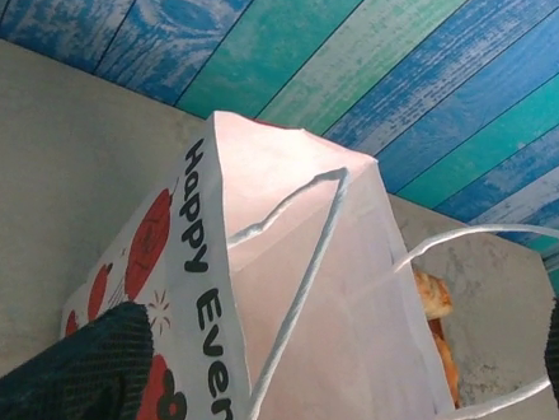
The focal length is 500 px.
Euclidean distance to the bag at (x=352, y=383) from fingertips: 9 in
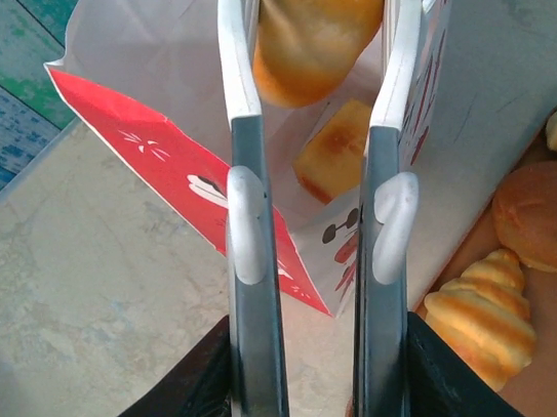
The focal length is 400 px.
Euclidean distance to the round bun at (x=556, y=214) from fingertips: 11 in
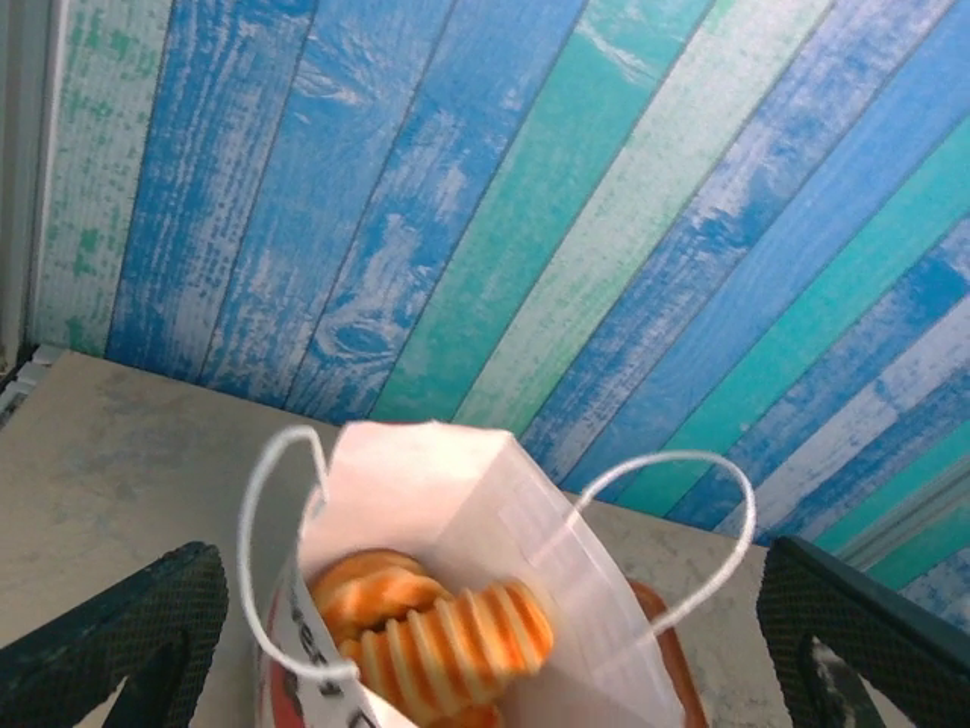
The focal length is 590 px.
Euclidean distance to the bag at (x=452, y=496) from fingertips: 13 in
